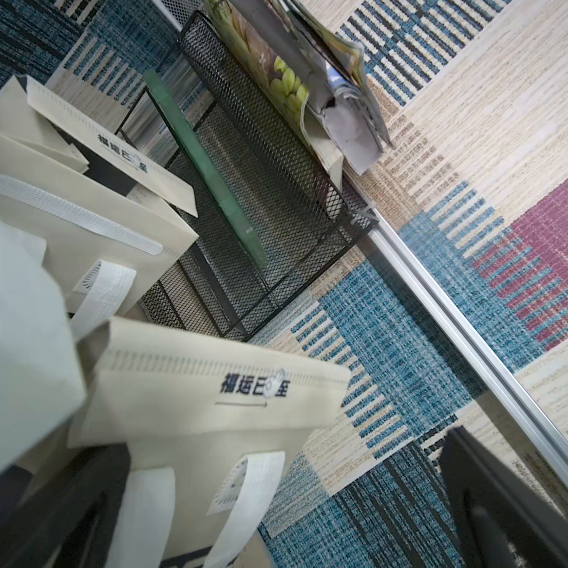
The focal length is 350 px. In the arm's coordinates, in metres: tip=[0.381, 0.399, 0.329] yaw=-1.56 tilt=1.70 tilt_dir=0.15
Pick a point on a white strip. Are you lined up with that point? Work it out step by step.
White strip: at (7, 186)
Spot straight below the gripper: (165, 550)
Error right in the image ≈ -0.131 m
Error up in the image ≈ 0.081 m
Image right, in the arm's axes = (cos(yaw), sin(yaw)) = (cos(-1.56), sin(-1.56)) = (0.011, -1.000)
Image up, in the arm's axes = (-sin(yaw), cos(yaw)) = (1.000, 0.011)
Move = error right · image right + error up · image up = -0.131 · (0.011, -1.000) + 0.081 · (1.000, 0.011) = (0.080, 0.132) m
Goal = tip + move = (0.381, 0.399) + (0.080, 0.132) = (0.461, 0.531) m
Length of the move = √(0.080² + 0.132²) = 0.154 m
Lined up (within 0.02 m)? 0.154 ≥ 0.02, so no
